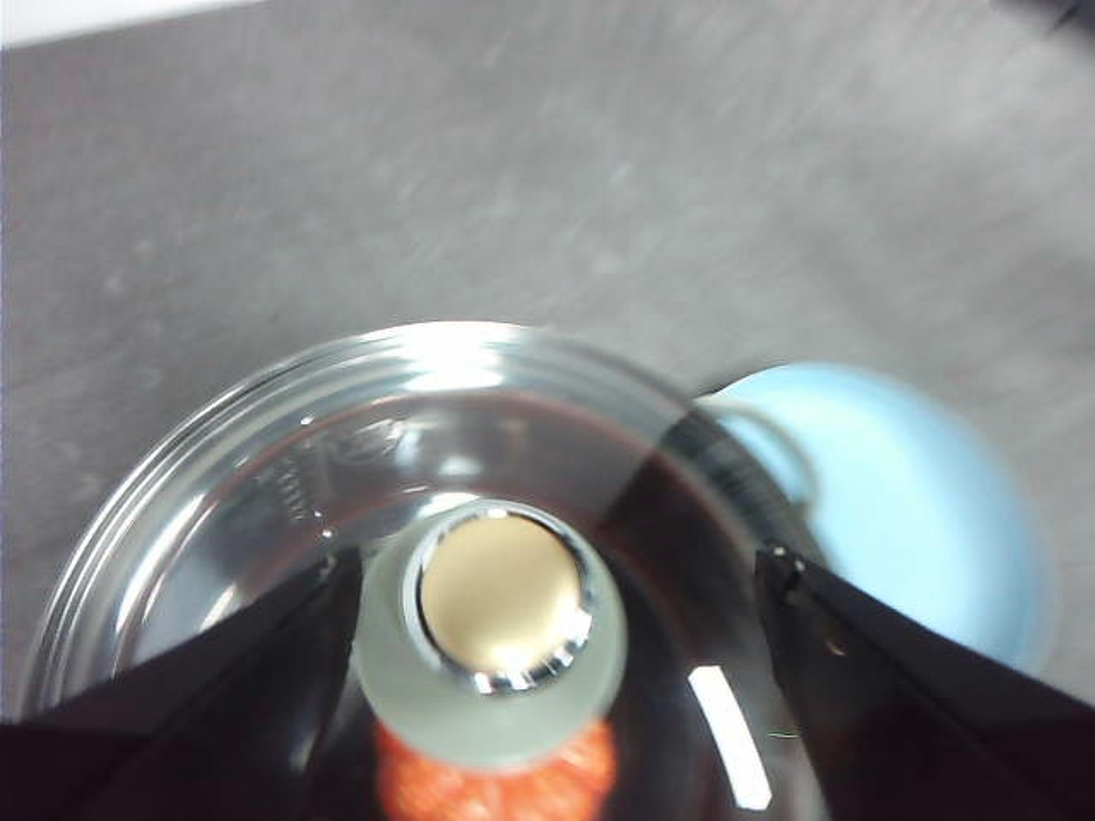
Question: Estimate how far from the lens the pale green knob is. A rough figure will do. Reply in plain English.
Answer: The distance from the camera to the pale green knob is 7 in.

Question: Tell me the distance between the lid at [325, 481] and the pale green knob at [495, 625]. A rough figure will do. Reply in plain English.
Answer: The distance separating the lid and the pale green knob is roughly 4 in.

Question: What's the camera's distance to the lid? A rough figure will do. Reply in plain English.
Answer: The image puts the lid at a depth of 11 in.

